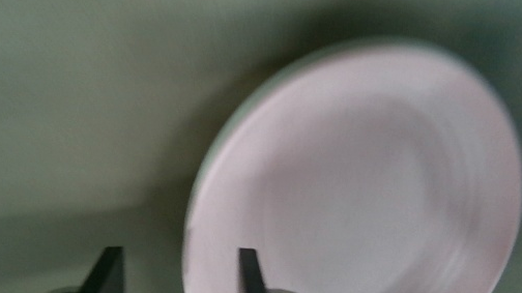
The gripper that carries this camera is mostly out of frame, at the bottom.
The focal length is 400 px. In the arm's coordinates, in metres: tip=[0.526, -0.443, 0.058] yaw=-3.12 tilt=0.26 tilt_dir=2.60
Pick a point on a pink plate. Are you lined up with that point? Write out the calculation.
Pink plate: at (368, 171)
Going straight down, the gripper lands at: (161, 223)
Gap right in the image ≈ 0.107 m
Gap up in the image ≈ 0.030 m
Image right, in the arm's axes = (cos(yaw), sin(yaw)) = (cos(-3.12), sin(-3.12)) = (-1.000, -0.022)
Image up, in the arm's axes = (-sin(yaw), cos(yaw)) = (0.022, -1.000)
Move = gap right * image right + gap up * image up = 0.107 * (-1.000, -0.022) + 0.030 * (0.022, -1.000) = (-0.106, -0.032) m
Goal = tip + move = (0.526, -0.443) + (-0.106, -0.032) = (0.420, -0.475) m
Length of the move = sqrt((-0.106)^2 + (-0.032)^2) = 0.111 m
Lined up (within 0.02 m)? 0.111 >= 0.02, so no
